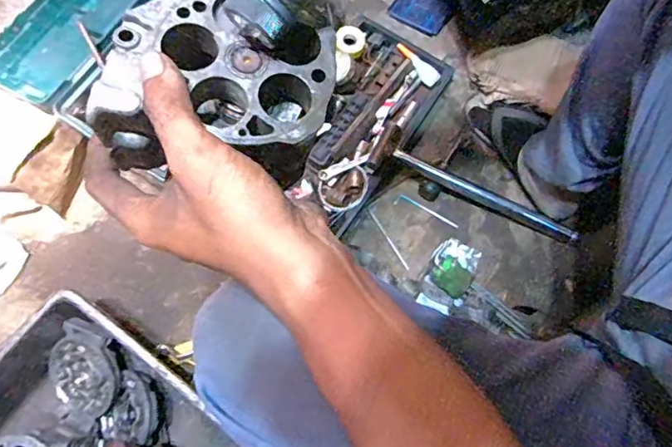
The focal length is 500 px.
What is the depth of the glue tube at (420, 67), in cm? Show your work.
Opposite edges: (397, 44), (436, 83)
True size across the line of sight ≈ 10.1 cm
Apparent size = √((436 - 397)² + (83 - 44)²) = 55 px
Distance = focal length · true size / apparent size = 500 · 10.1 / 55 = 91.8 cm
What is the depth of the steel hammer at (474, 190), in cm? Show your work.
Opposite edges: (391, 157), (575, 241)
True size across the line of sight ≈ 32.8 cm
Apparent size = √((575 - 391)² + (241 - 157)²) = 202 px
Distance = focal length · true size / apparent size = 500 · 32.8 / 202 = 81.2 cm
